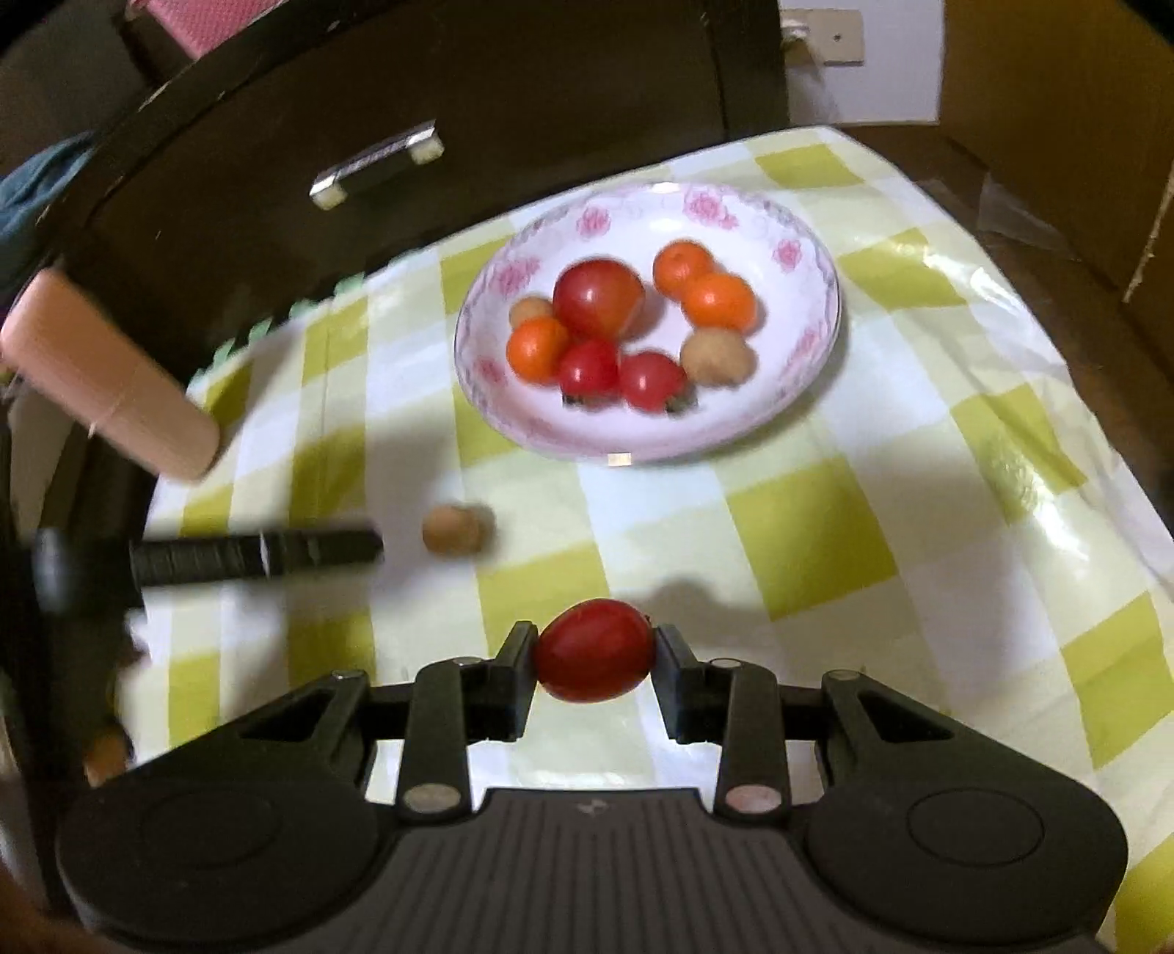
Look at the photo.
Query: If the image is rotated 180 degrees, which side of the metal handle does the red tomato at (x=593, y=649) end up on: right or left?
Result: Left
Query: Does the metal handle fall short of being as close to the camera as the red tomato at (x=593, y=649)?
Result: Yes
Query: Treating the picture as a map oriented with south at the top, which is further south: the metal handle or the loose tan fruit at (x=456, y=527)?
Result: The metal handle
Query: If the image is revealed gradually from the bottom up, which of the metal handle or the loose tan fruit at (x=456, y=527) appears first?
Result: The loose tan fruit
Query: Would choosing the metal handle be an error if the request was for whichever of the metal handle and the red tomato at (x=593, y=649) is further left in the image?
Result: No
